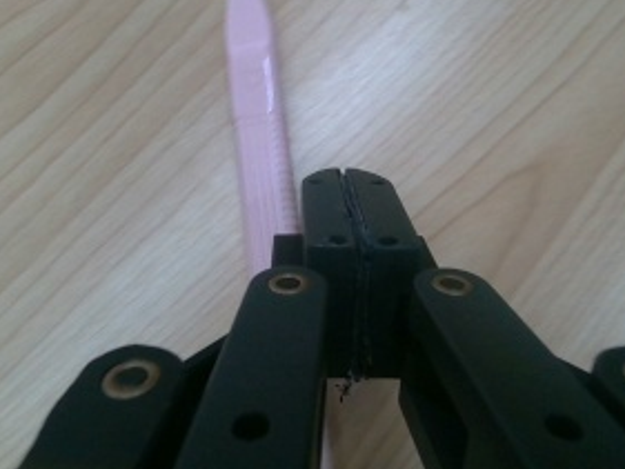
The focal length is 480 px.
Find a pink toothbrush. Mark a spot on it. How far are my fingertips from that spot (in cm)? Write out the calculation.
Where the fingertips would meet: pixel (354, 226), depth ≈ 11.2 cm
Pink toothbrush: pixel (268, 190), depth ≈ 11.5 cm
Forward = object depth - fingertip depth = 11.5 - 11.2 = 0.3 cm
Right of the fingertips ≈ -2.0 cm
Down from the fingertips ≈ -0.9 cm
Straight-line distance = √(forward² + right² + down²) = √(0.3² + (-2.0)² + (-0.9)²) = 2.2 cm
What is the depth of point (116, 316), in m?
0.110
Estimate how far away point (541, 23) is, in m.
0.129
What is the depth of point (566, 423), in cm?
5.2
